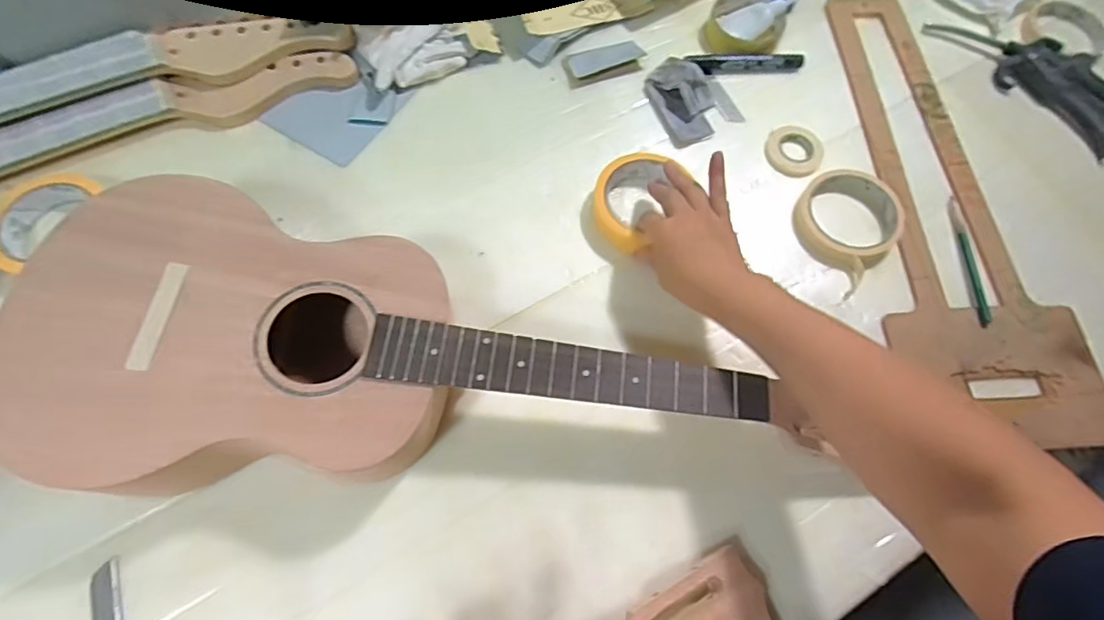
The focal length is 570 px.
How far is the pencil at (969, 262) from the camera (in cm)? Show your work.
Edges: (950, 196), (987, 326)
Real size across the line of sight ≈ 12.6 cm
Apparent size = √((987 - 950)² + (326 - 196)²) = 135 px
Distance = focal length · real size / apparent size = 570 · 12.6 / 135 = 53.2 cm
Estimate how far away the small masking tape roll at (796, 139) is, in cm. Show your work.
Edges: (764, 151), (823, 151)
Real size across the line of sight ≈ 5.9 cm
Apparent size = 823 - 764 = 59 px
Distance = focal length · real size / apparent size = 570 · 5.9 / 59 = 57.0 cm
